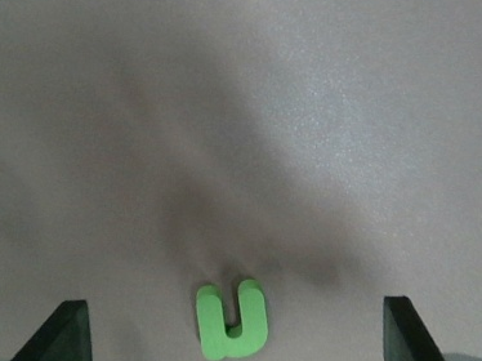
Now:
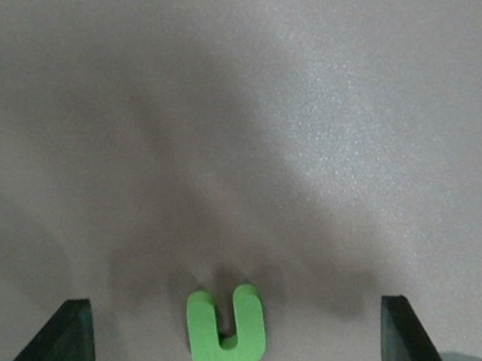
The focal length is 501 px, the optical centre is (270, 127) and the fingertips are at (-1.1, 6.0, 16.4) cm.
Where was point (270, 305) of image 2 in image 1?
[271, 298]
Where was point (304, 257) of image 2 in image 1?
[302, 254]
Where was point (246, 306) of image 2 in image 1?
[250, 300]
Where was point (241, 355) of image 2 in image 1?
[246, 343]
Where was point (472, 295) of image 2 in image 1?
[455, 289]
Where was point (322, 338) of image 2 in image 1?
[319, 328]
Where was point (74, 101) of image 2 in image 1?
[74, 92]
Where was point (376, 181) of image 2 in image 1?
[368, 185]
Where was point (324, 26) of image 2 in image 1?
[316, 29]
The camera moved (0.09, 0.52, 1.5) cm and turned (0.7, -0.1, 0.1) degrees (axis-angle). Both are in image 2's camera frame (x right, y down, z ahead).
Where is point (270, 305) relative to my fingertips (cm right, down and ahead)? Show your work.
Same point in image 1: (271, 298)
Lens distortion: small
Without the rotation = (271, 298) rotated by (-0.7, 0.1, -0.1) degrees = (272, 305)
Parallax in x = 272 − 270 = 2 px, too small to triangulate
Depth ≈ 15.9 cm
Right of the camera = (x − centre x) × depth ÷ focal length = (270 − 270) × 15.9 ÷ 501 = 0.0 cm
Down from the camera = (y − centre y) × depth ÷ focal length = (305 − 127) × 15.9 ÷ 501 = 5.6 cm
From the fingertips = (right, down, depth) − fingertips = (0.0, 5.6, 15.9) − (-1.1, 6.0, 16.4) = (1.1, -0.4, -0.5) cm
Between the fingers? yes
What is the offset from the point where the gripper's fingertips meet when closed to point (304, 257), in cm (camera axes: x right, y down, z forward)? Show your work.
Same point in image 1: (302, 254)
Lens distortion: small
Without the rotation = (302, 254) rotated by (-0.7, 0.1, -0.1) degrees = (303, 260)
Parallax in y = 260 − 257 = 3 px, too small to triangulate
Depth ≈ 15.9 cm
Right of the camera = (x − centre x) × depth ÷ focal length = (304 − 270) × 15.9 ÷ 501 = 1.1 cm
Down from the camera = (y − centre y) × depth ÷ focal length = (257 − 127) × 15.9 ÷ 501 = 4.1 cm
From the fingertips = (right, down, depth) − fingertips = (1.1, 4.1, 15.9) − (-1.1, 6.0, 16.4) = (2.2, -1.9, -0.5) cm
Between the fingers? no
